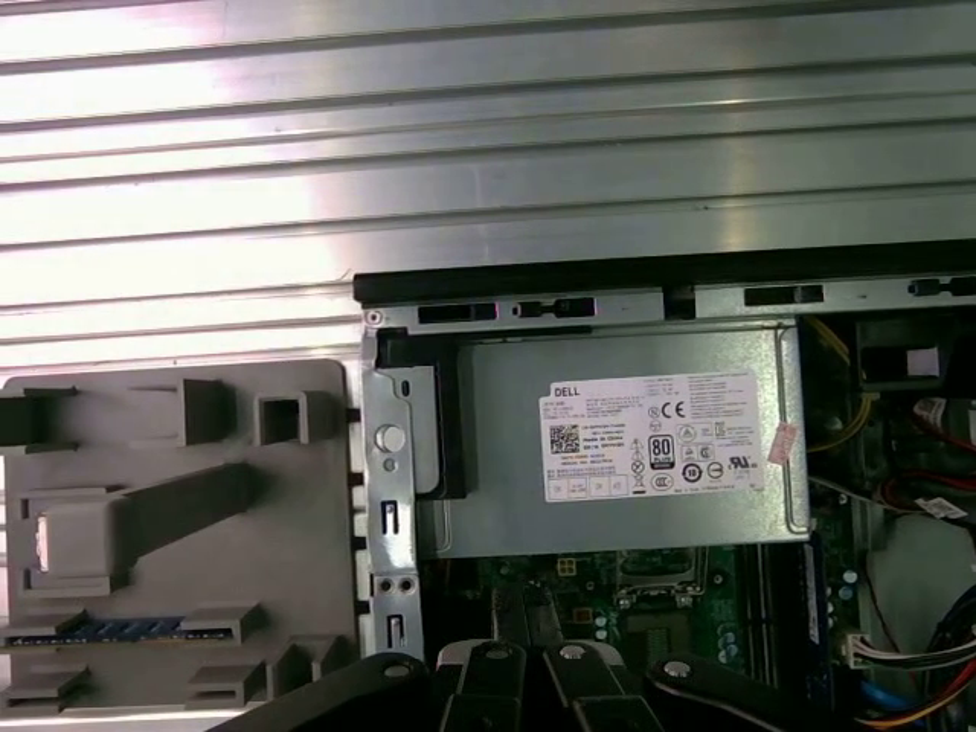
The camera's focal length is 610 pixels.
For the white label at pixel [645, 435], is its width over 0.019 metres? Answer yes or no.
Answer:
Yes.
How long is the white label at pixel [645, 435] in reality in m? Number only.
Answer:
0.08
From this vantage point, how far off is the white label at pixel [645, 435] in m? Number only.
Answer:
0.21
